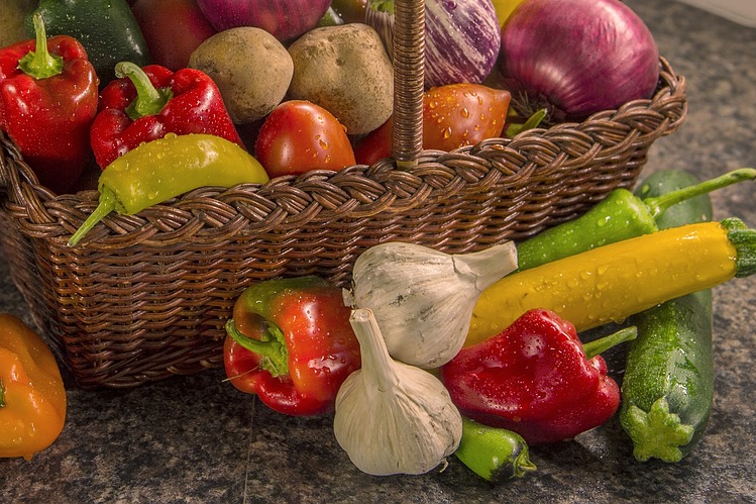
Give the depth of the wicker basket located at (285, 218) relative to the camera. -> ~1008 millimeters
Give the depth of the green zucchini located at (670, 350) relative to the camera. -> ~1060 millimeters
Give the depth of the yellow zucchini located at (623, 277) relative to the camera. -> ~1078 millimeters
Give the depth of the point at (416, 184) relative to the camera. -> ~1031 millimeters
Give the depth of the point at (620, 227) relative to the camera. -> ~1116 millimeters
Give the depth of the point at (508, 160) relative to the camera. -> ~1057 millimeters
